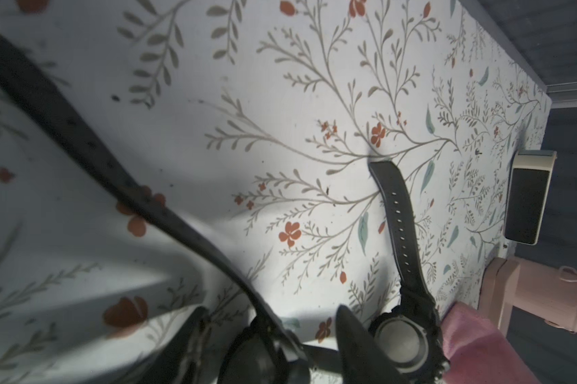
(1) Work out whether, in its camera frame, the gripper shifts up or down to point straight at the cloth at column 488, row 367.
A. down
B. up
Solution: A
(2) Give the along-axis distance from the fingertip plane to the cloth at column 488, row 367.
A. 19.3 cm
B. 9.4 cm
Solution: B
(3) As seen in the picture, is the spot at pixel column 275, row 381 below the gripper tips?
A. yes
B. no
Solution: A
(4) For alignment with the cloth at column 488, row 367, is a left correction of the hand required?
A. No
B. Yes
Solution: A
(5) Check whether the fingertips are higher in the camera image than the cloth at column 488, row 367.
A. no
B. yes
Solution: B
